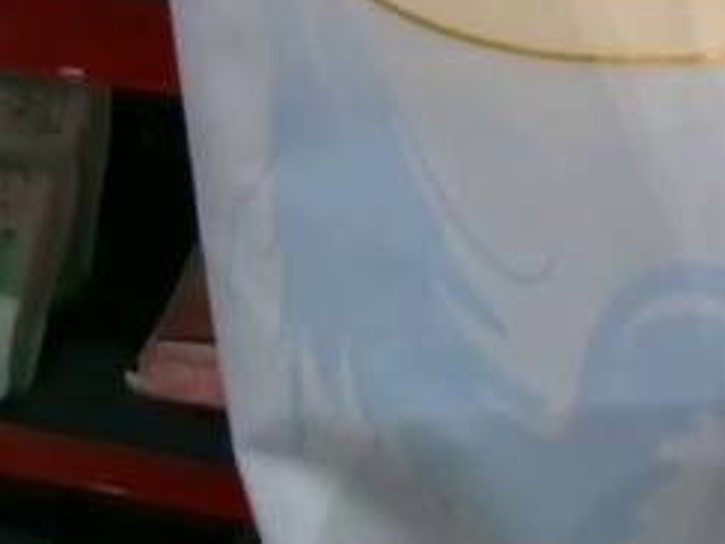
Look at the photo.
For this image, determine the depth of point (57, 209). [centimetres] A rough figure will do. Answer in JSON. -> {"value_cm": 87}
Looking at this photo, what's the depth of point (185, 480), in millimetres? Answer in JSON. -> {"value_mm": 767}
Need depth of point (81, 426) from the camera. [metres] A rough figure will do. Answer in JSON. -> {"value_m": 0.81}
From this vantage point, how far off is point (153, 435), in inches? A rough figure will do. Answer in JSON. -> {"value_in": 31}
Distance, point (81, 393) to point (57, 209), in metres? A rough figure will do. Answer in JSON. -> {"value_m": 0.15}
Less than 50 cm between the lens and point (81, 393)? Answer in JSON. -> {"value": false}
